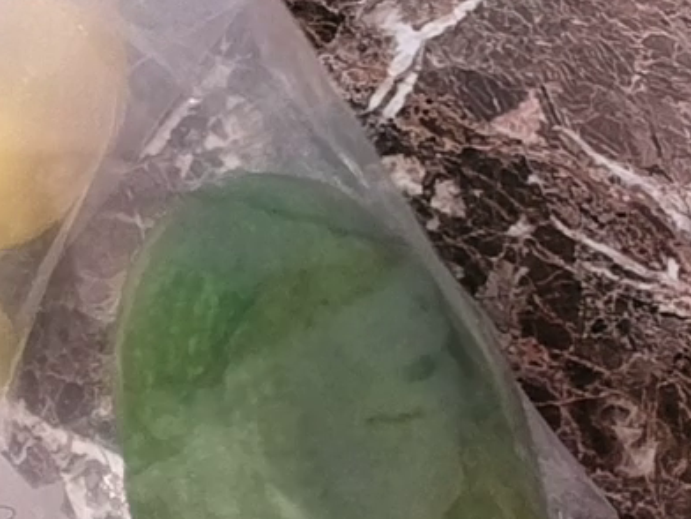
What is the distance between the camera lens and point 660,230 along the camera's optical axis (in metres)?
0.14

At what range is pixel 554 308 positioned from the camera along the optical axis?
13.8 centimetres

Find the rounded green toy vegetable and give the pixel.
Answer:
(339, 482)

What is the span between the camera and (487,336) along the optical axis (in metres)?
0.14

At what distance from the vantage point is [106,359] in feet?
0.55

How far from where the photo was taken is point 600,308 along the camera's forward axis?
5.33 inches

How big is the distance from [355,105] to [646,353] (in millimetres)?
100

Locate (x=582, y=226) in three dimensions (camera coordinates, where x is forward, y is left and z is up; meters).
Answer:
(0.141, -0.058, 0.009)

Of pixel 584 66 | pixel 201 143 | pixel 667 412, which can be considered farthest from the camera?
pixel 201 143

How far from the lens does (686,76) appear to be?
14.2 cm

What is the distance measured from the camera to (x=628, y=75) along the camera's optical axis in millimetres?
147

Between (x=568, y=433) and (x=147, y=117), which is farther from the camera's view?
(x=147, y=117)

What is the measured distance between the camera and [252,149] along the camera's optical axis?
16.9 centimetres

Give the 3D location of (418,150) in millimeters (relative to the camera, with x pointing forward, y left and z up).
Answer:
(156, -19, 28)

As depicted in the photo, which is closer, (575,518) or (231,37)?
(575,518)

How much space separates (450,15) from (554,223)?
69 mm
